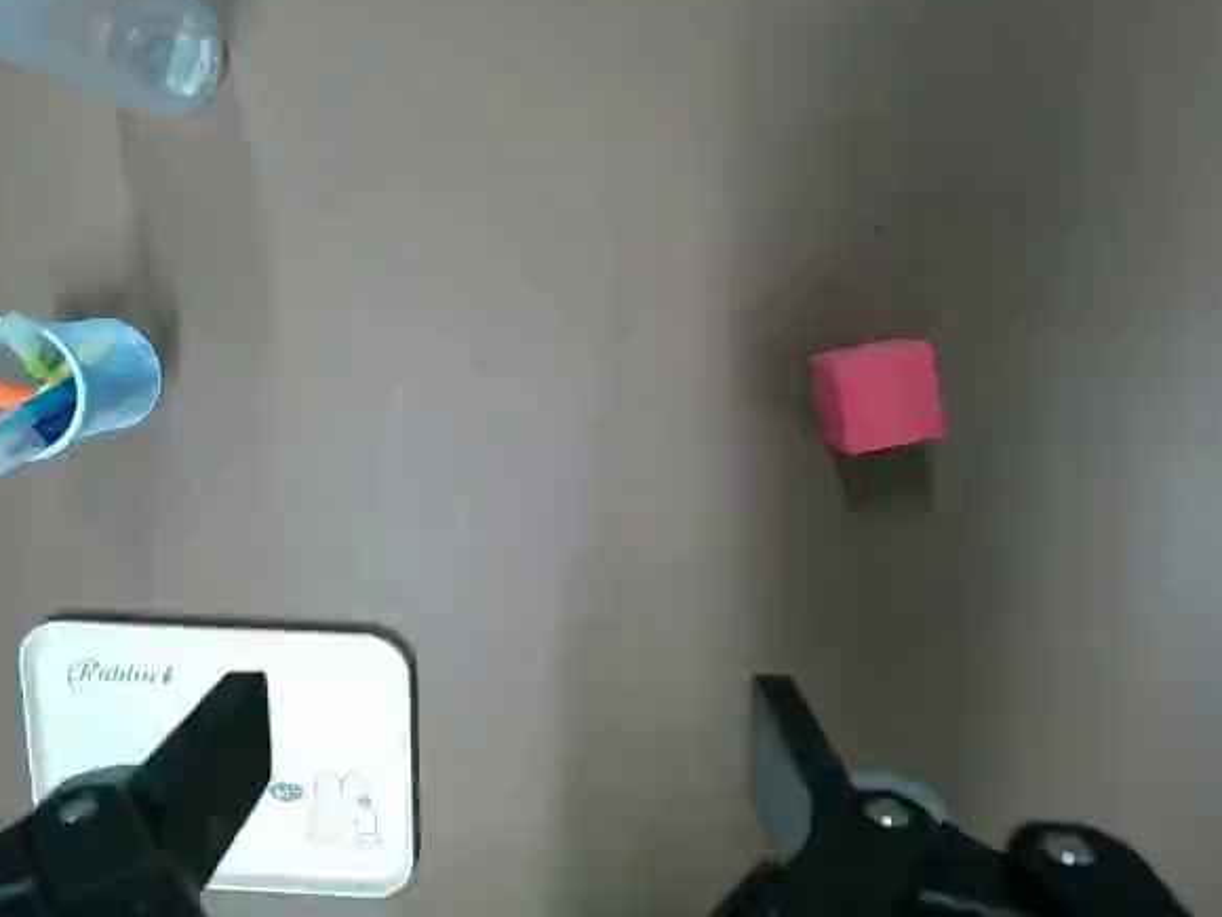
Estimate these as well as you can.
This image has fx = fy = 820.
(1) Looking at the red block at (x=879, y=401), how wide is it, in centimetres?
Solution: 7.9 cm or so.
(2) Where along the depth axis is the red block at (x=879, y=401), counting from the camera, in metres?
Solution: Around 0.514 m.
